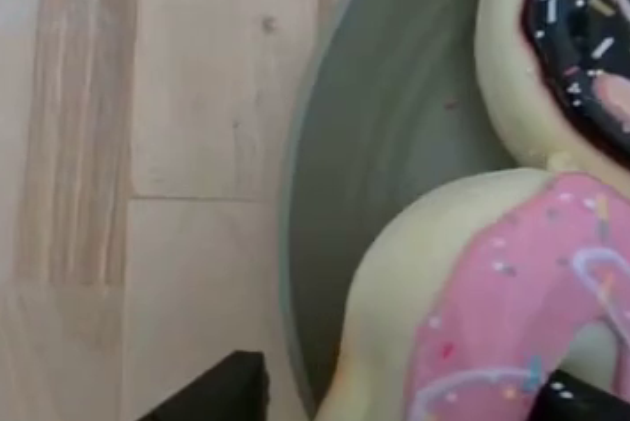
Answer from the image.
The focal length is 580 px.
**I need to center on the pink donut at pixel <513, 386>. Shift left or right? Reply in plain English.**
Aligning the TCP with the pink donut at pixel <513, 386> requires a shift to the right.

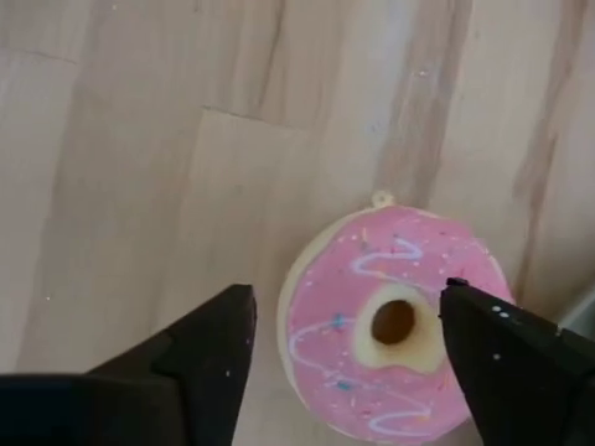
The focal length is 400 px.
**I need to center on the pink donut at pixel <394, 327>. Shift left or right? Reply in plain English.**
Aligning the TCP with the pink donut at pixel <394, 327> requires a shift to the right.

